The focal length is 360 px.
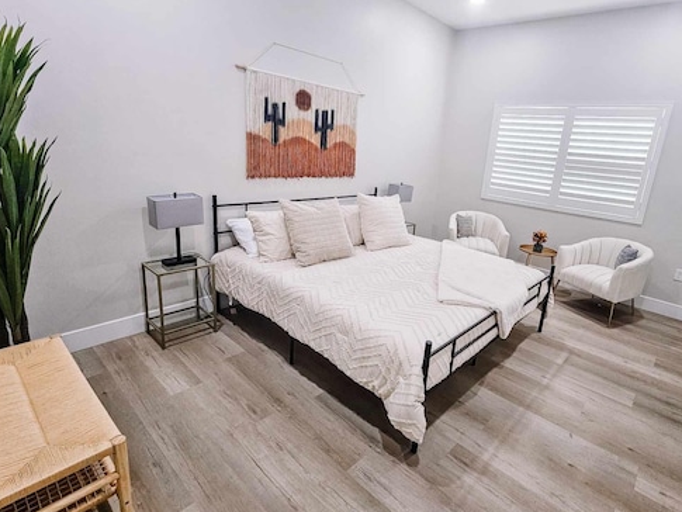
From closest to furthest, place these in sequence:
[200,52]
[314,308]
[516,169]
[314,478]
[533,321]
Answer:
[314,478] → [314,308] → [200,52] → [533,321] → [516,169]

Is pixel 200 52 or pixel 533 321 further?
pixel 533 321

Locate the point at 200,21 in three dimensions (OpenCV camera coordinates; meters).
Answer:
(-1.03, -1.75, 2.74)

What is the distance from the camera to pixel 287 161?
11.5 ft

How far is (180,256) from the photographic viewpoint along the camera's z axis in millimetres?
2986

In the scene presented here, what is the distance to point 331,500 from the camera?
5.62 feet

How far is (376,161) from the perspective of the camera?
170 inches

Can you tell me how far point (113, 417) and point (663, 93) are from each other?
210 inches

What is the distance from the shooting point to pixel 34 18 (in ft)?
7.27

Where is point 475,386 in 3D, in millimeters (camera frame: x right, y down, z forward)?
(966, 914, 2482)

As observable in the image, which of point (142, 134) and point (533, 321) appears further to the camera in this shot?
point (533, 321)

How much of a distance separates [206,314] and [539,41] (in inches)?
186

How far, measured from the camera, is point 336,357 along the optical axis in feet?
7.16

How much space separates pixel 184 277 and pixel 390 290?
1.79 metres

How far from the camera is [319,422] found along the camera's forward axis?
216cm

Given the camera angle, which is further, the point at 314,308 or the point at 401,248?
the point at 401,248

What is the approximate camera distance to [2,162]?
1809mm

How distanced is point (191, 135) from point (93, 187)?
0.76 m

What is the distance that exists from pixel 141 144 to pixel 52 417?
186 centimetres

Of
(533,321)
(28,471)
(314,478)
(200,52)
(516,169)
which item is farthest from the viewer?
(516,169)

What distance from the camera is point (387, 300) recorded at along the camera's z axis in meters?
2.37

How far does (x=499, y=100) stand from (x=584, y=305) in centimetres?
275

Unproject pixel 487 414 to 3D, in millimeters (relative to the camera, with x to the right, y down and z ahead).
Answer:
(935, 995, 2219)
